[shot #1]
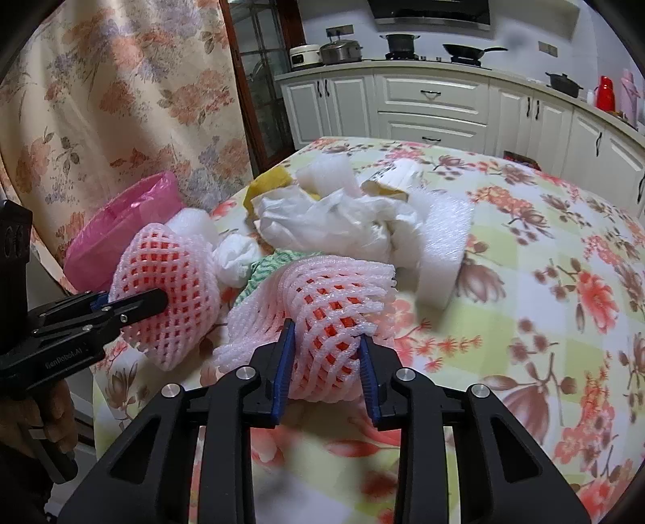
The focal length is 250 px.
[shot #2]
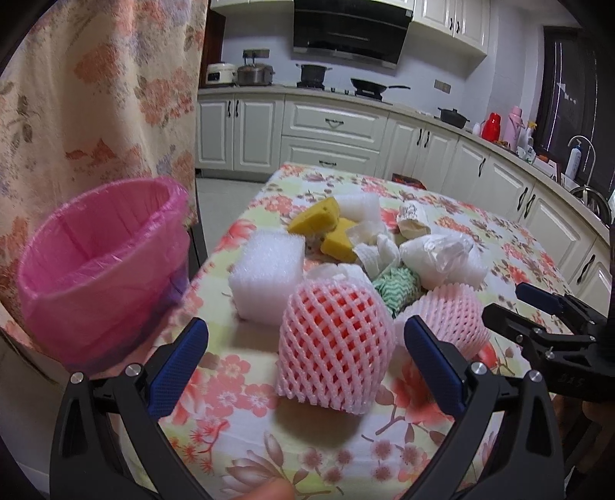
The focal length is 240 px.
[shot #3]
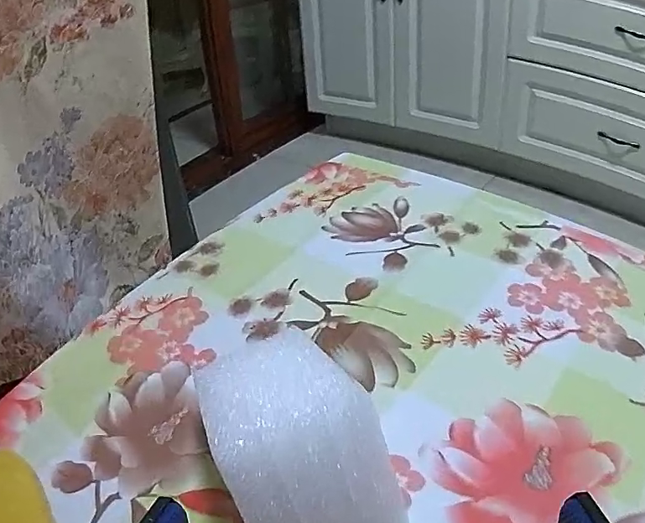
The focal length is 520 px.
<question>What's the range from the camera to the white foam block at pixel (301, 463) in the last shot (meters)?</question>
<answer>~0.146 metres</answer>
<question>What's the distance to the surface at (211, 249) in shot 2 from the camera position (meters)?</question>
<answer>~1.188 metres</answer>
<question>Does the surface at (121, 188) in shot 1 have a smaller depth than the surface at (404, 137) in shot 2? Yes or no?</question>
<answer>Yes</answer>
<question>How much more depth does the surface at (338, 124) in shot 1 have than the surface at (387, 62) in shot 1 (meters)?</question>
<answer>~0.515 metres</answer>
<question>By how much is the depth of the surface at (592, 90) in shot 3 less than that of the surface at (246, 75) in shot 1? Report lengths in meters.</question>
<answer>0.234 metres</answer>
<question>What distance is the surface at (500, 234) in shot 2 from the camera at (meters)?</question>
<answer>~0.435 metres</answer>
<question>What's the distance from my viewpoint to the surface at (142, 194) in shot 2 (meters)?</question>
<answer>~0.277 metres</answer>
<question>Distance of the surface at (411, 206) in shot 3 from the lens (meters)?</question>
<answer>~0.350 metres</answer>
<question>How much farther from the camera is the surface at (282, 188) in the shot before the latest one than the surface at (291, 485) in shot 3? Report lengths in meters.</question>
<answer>0.291 metres</answer>
